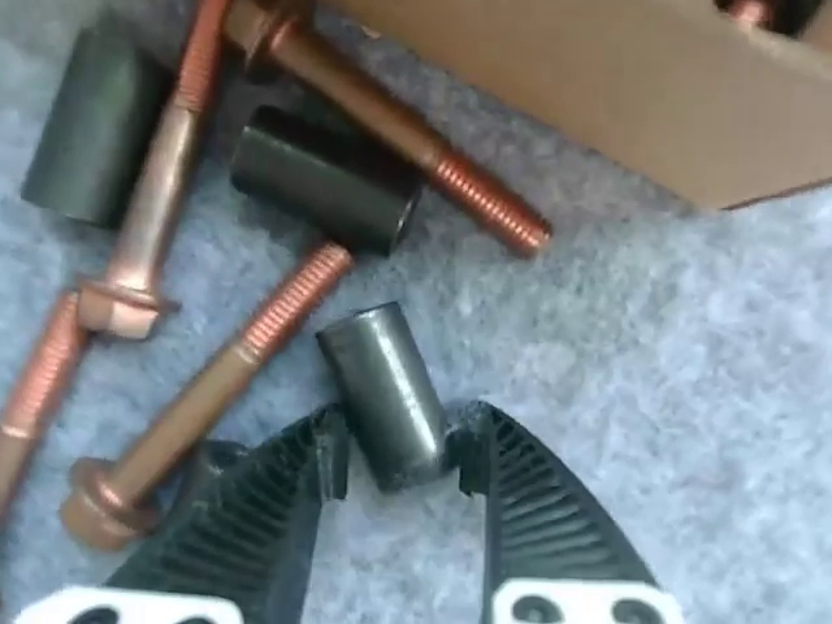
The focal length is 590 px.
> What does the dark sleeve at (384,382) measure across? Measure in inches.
0.7 inches
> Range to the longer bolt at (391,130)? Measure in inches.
4.3 inches
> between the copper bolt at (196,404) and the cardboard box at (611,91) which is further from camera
the copper bolt
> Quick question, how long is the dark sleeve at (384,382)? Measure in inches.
1.3 inches
